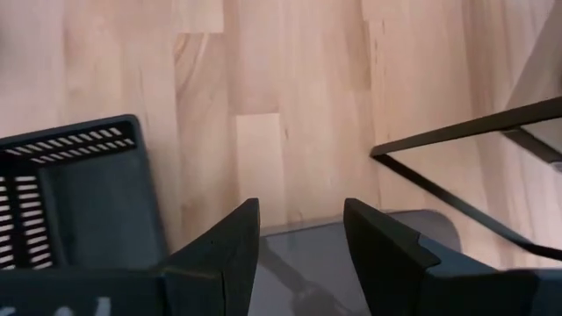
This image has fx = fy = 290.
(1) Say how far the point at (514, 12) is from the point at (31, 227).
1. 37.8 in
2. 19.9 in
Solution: 2
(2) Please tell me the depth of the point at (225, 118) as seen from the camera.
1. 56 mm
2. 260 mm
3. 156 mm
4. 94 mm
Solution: 2
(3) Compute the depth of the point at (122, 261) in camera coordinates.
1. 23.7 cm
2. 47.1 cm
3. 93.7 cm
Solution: 1
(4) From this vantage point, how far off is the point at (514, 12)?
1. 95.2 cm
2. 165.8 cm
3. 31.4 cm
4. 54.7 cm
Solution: 3
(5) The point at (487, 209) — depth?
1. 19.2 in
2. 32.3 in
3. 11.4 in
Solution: 3
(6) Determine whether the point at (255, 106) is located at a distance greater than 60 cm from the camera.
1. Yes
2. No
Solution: 2
